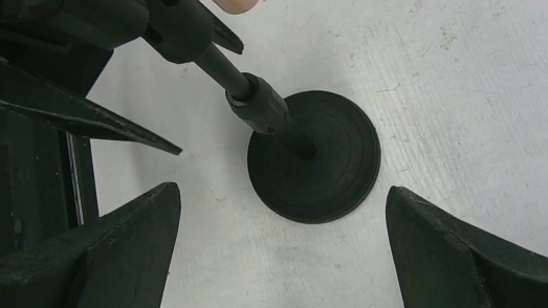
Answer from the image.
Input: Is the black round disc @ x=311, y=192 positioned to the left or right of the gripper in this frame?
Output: right
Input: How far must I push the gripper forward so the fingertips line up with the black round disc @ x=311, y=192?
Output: approximately 0.100 metres
